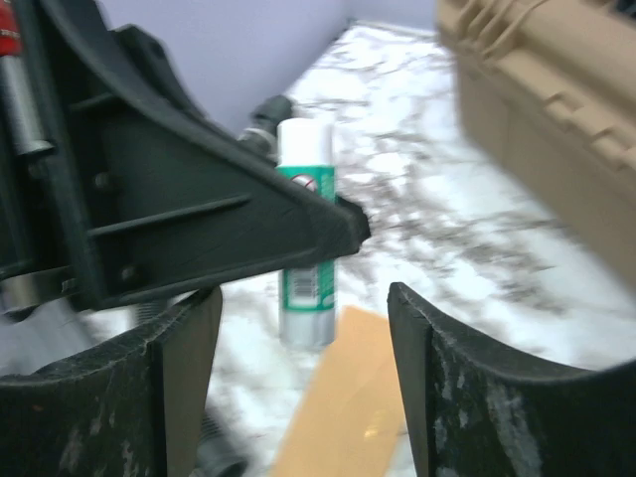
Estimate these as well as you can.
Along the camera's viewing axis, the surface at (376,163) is 564 mm out.
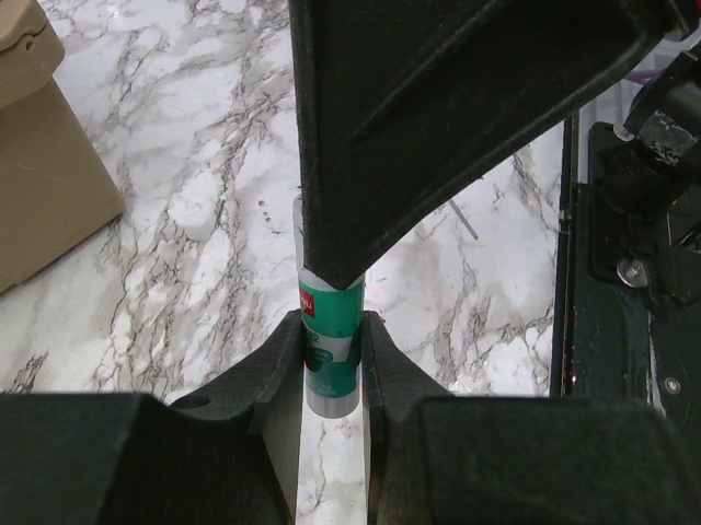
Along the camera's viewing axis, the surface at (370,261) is 106 mm out.
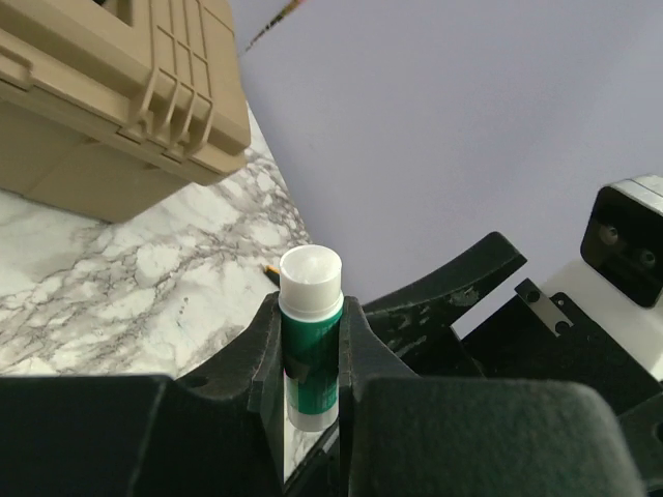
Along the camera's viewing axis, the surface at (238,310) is 593 mm out.
